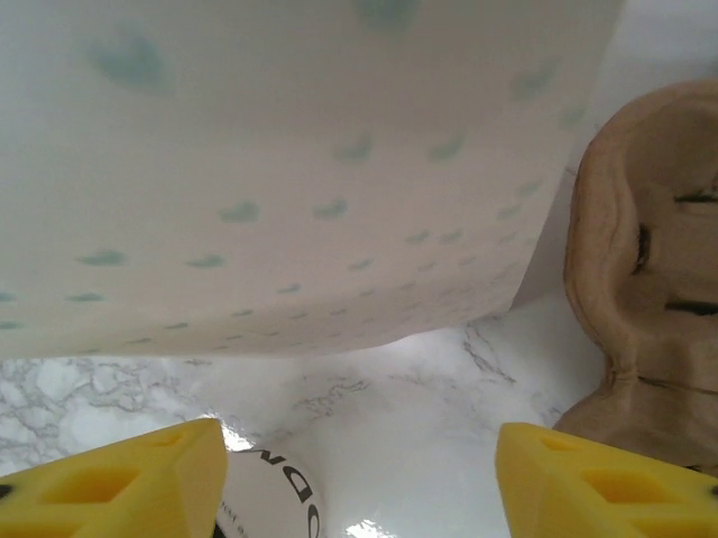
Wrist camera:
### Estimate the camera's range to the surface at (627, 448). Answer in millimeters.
Roughly 143 mm

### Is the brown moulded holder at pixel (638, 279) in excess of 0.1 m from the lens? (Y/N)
Y

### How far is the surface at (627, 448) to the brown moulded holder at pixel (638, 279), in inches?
Roughly 2.8 in

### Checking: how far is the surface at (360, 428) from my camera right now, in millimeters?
Roughly 222 mm

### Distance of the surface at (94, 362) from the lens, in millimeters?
Roughly 269 mm

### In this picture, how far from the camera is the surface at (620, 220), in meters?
Roughly 0.149 m

